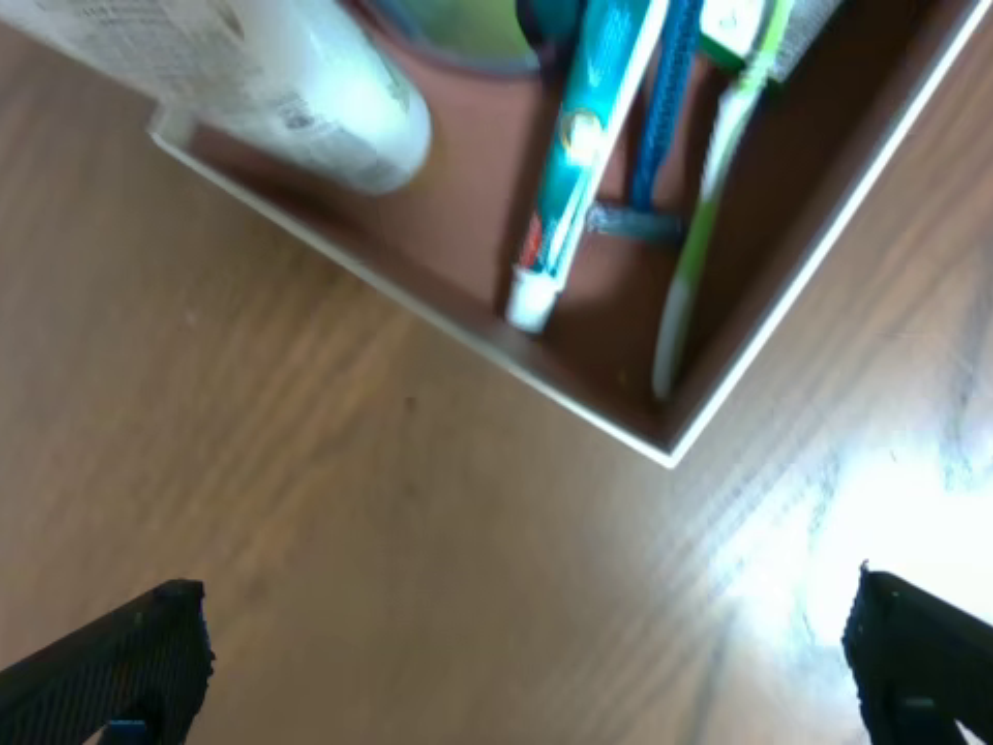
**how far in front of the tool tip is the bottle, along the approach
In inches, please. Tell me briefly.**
It's 3.7in.

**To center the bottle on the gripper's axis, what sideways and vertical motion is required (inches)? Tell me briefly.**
The offset is 2.1in left and 2.7in up.

